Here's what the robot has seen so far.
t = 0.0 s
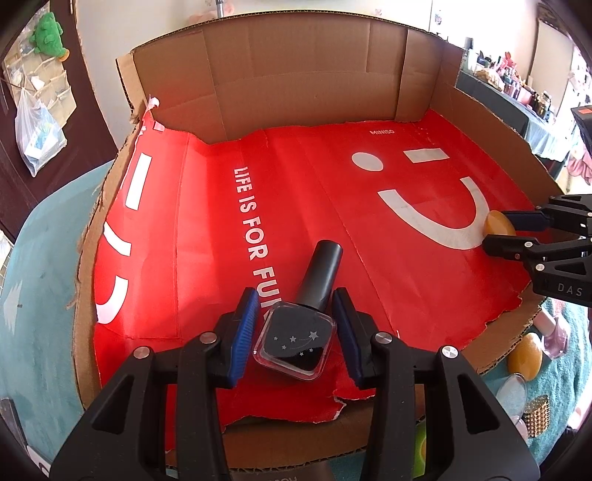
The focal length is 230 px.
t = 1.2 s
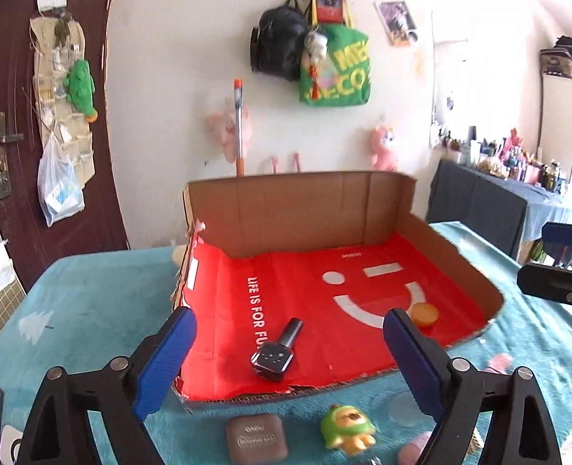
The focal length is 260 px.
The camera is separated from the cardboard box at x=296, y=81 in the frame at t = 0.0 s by 7.6 inches.
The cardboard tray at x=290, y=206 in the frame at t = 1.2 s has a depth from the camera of 15.5 inches.
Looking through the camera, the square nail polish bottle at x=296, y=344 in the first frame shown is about 3.7 inches away.
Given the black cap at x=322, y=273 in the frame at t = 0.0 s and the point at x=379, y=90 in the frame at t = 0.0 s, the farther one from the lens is the point at x=379, y=90 in the frame at t = 0.0 s.
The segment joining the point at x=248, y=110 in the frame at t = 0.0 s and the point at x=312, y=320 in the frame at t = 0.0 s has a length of 8.1 inches.
